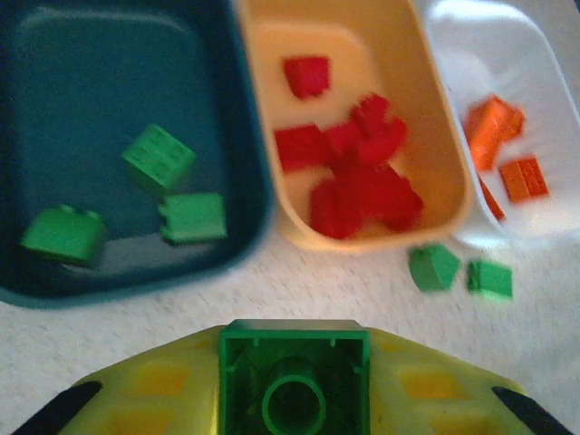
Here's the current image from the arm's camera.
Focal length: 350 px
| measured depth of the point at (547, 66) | 36.4 cm |
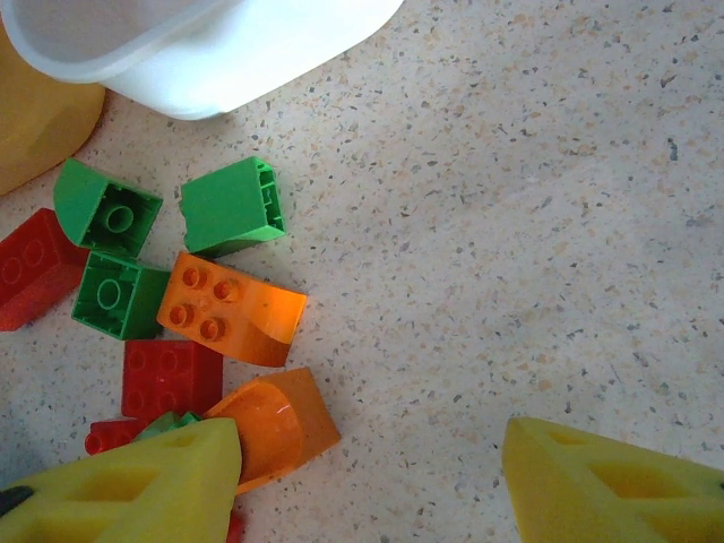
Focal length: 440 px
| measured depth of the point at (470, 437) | 15.6 cm |
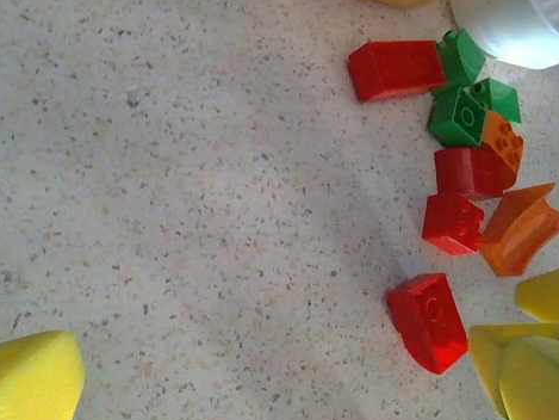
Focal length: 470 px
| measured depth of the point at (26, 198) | 18.2 cm |
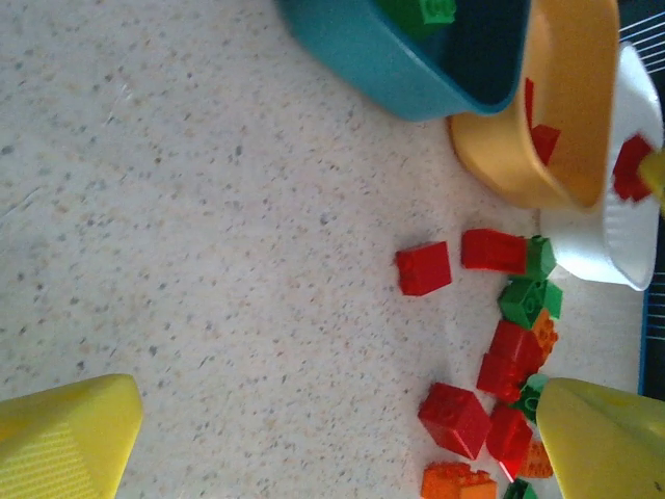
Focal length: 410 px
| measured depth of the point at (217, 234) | 20.0 cm |
